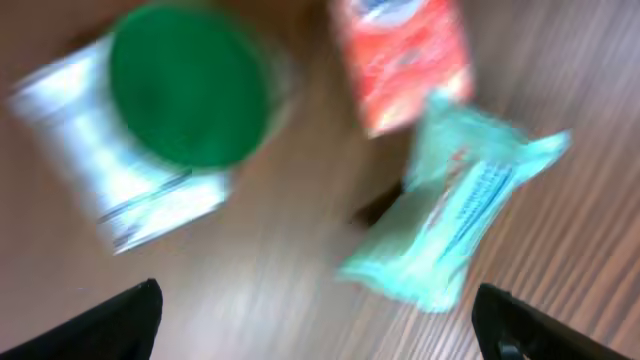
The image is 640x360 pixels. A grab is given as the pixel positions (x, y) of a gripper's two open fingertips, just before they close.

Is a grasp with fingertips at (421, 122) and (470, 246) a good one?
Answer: No

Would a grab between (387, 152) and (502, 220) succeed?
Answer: Yes

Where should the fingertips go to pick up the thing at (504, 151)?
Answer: [[376, 180], [492, 244]]

